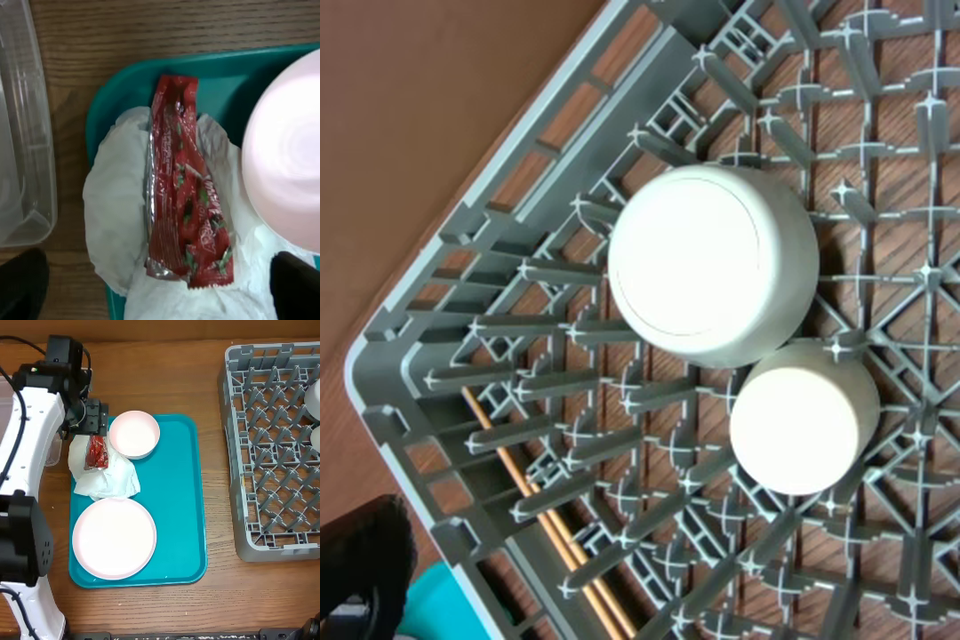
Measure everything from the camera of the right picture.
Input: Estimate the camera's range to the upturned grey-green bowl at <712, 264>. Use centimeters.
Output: 29.1 centimeters.
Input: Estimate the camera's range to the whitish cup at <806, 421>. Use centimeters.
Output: 25.6 centimeters.
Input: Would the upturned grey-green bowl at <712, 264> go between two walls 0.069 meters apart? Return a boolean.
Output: False
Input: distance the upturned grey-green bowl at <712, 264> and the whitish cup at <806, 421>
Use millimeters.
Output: 91 millimeters.
